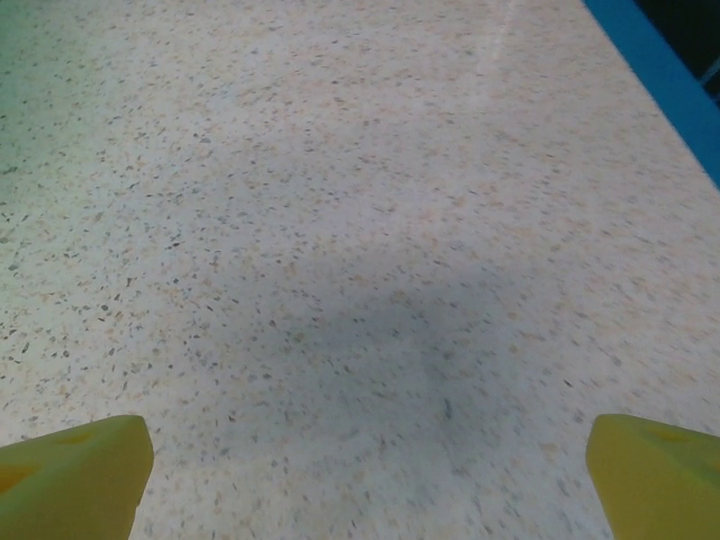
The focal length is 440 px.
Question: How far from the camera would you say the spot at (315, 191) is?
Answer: 239 millimeters

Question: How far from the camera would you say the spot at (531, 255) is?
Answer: 231 millimeters

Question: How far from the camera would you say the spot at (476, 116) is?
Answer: 274 millimeters

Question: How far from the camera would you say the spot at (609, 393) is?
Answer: 200 millimeters

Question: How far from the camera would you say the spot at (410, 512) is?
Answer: 172 millimeters

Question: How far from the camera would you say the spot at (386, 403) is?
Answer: 191 millimeters

